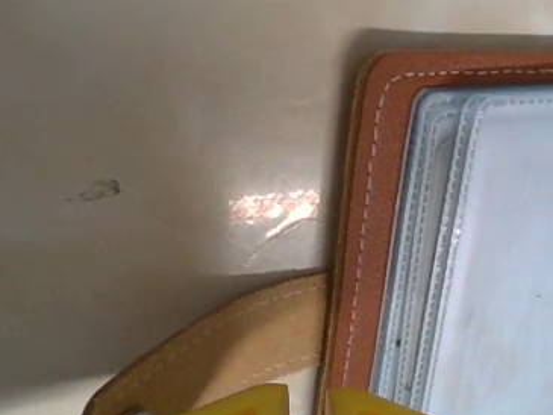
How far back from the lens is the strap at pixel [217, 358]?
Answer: Approximately 4.3 in.
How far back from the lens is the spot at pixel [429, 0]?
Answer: Approximately 3.8 in.
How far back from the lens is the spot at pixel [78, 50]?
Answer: Approximately 3.1 in.
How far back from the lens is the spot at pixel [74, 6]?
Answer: Approximately 3.0 in.
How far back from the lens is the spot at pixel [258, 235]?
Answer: Approximately 4.1 in.
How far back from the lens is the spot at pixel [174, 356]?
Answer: Approximately 4.1 in.
